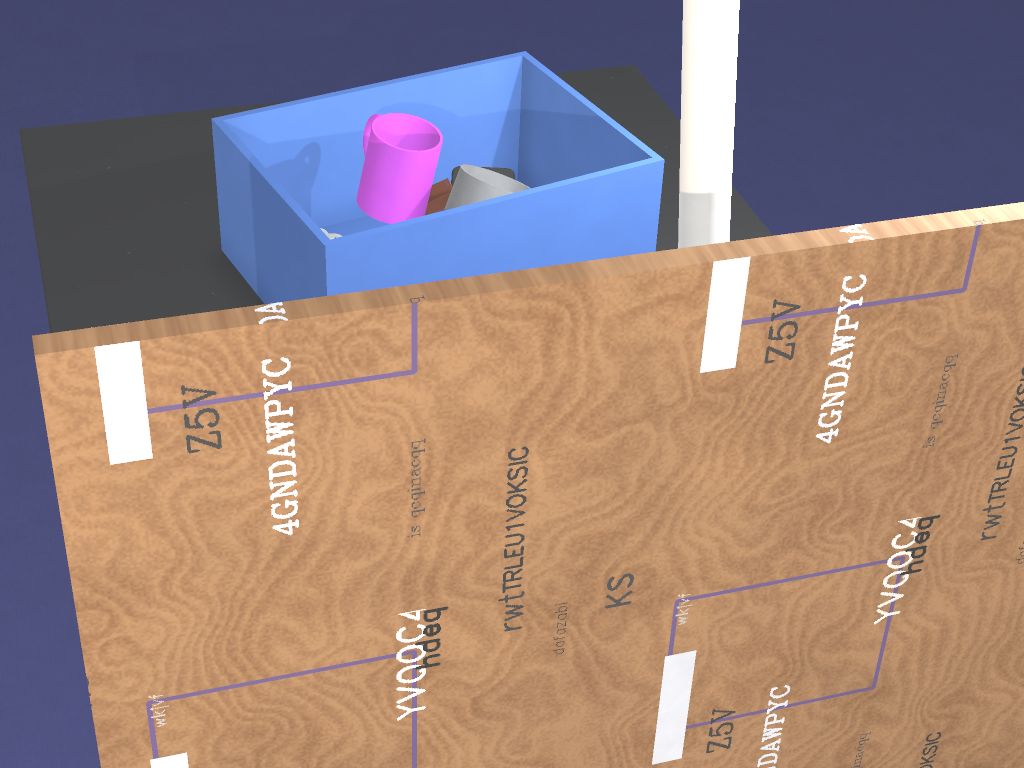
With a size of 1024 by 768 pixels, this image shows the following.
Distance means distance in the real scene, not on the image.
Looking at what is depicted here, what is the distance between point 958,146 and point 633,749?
2.543 metres

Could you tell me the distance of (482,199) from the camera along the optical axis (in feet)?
5.964

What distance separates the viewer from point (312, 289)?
1729mm

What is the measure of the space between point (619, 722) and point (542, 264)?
2.131ft

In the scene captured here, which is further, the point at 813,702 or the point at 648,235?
the point at 648,235

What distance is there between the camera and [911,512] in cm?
126.2

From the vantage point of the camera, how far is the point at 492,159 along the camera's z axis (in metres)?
2.087

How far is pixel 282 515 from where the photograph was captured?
1.084m

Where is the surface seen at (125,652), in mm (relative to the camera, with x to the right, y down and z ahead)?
(-253, 176, 1112)

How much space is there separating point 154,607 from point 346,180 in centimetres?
97.6

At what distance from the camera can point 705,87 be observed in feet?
4.065

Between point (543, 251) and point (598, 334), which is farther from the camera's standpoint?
point (543, 251)

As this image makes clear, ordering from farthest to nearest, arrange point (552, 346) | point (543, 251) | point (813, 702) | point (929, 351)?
point (543, 251), point (813, 702), point (929, 351), point (552, 346)

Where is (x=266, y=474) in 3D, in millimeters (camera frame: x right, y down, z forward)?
(-154, 57, 1061)

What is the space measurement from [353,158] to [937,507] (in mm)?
944

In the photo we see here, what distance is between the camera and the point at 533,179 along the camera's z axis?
82.16 inches

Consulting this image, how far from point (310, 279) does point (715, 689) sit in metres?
0.648

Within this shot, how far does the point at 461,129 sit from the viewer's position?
203.9 centimetres

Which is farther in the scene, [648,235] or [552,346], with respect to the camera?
[648,235]

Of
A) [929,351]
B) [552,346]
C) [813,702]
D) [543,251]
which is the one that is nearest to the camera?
[552,346]

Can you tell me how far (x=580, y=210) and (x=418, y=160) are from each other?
7.21 inches

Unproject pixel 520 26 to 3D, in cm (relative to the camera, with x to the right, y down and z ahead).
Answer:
(2.0, -84.4, 400.4)

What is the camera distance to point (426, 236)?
5.640 feet
